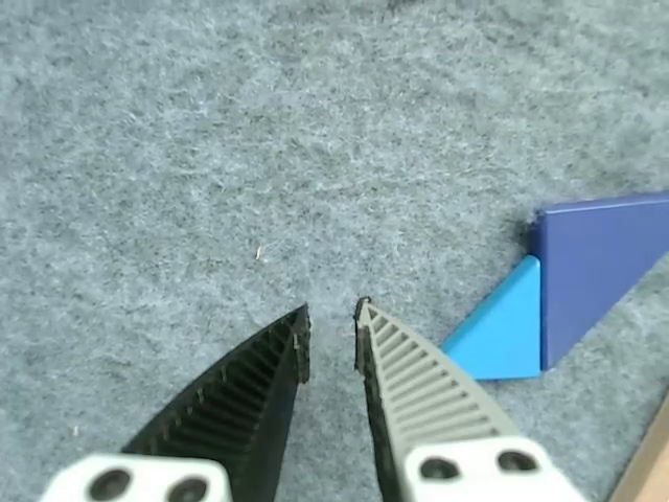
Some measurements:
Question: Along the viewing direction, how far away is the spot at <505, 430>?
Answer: Approximately 8.1 cm.

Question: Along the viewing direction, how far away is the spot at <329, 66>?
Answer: Approximately 12.8 cm.

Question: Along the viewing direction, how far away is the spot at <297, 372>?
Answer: Approximately 12.1 cm.

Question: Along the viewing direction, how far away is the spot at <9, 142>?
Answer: Approximately 13.5 cm.

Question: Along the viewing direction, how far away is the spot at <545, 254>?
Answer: Approximately 12.7 cm.

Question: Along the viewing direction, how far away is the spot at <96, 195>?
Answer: Approximately 13.6 cm.

